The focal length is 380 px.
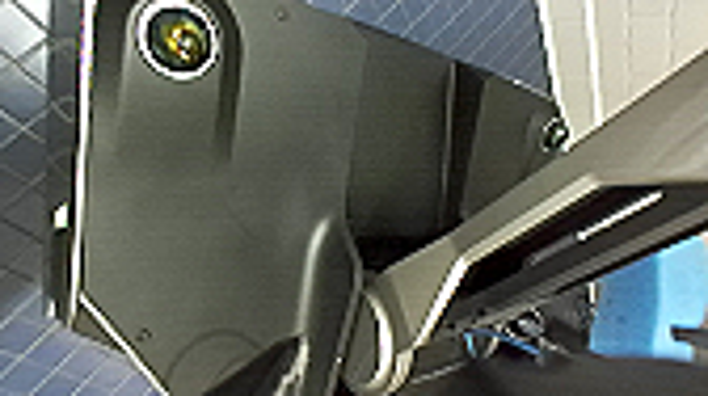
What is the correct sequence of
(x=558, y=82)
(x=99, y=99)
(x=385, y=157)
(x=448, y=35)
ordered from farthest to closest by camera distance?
(x=558, y=82) → (x=448, y=35) → (x=385, y=157) → (x=99, y=99)

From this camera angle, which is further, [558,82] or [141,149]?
[558,82]

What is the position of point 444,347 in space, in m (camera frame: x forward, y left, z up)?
(0.386, -0.098, -0.143)

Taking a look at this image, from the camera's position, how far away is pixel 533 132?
22.29 inches

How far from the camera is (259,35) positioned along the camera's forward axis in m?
0.304

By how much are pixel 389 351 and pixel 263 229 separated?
16.0 cm

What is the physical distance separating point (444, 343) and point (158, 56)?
0.357m

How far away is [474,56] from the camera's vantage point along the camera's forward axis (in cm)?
83.2

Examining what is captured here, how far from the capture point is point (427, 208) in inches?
19.73

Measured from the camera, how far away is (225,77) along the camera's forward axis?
0.294 metres

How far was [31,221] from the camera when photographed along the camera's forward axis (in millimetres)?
487

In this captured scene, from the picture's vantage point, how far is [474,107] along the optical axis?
1.651 feet

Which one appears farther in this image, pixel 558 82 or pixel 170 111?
pixel 558 82

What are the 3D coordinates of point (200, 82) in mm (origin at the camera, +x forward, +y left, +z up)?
(284, 112, 95)

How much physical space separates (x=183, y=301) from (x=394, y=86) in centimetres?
33.0

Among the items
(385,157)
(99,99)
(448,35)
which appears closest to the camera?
(99,99)

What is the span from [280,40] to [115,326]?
0.260 m

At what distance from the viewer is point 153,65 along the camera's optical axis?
0.860 ft

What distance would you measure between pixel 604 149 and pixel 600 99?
85.1 cm

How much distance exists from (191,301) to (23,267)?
355mm

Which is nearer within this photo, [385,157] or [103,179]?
[103,179]

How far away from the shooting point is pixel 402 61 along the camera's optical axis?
0.468m

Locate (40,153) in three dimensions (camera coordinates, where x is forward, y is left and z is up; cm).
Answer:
(47.0, 38.6, 6.9)
